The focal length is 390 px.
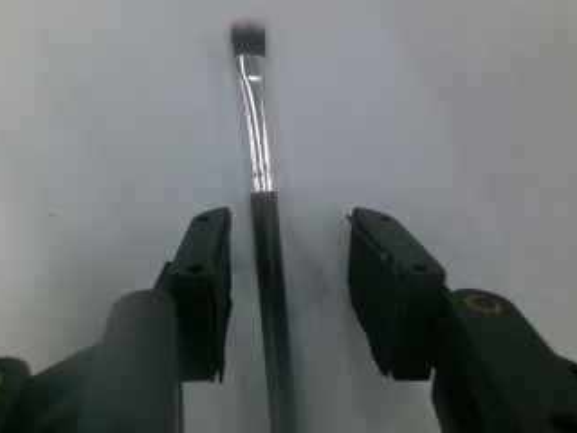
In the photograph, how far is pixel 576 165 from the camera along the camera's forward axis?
4.72 inches

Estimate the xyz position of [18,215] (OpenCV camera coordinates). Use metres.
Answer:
(-0.082, 0.000, 0.113)

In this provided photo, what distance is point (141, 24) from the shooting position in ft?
0.38

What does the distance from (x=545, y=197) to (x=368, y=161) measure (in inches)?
2.05

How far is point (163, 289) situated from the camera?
75mm

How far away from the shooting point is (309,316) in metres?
0.12

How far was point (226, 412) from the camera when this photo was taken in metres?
0.11

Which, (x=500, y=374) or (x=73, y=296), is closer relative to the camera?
(x=500, y=374)

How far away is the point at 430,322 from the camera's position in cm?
7.3

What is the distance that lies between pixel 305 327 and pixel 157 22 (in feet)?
0.33

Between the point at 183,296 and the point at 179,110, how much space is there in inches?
2.64

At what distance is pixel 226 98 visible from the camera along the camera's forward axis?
0.12 m

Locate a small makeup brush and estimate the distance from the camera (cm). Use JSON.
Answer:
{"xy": [264, 251], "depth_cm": 11.2}

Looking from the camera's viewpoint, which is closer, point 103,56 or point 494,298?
point 494,298

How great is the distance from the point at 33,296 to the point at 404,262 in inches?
4.21

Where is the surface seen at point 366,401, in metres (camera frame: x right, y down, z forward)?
(0.022, 0.054, 0.115)

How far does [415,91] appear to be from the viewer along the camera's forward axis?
0.389ft
